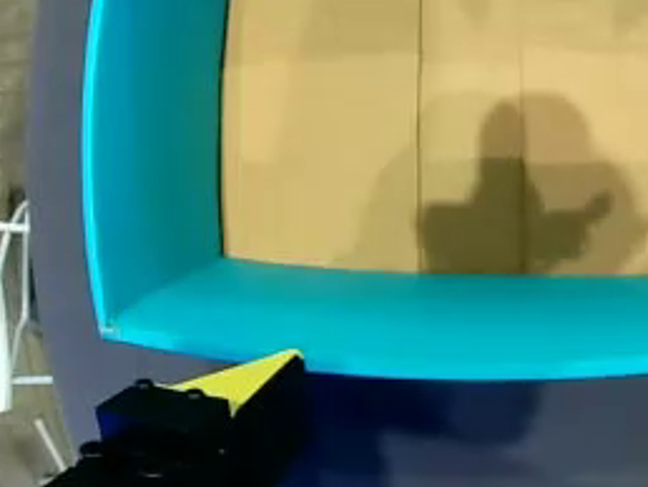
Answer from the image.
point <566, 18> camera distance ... 11 in
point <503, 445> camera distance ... 14 in
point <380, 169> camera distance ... 13 in
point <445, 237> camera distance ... 13 in
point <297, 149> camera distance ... 14 in
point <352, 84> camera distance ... 13 in
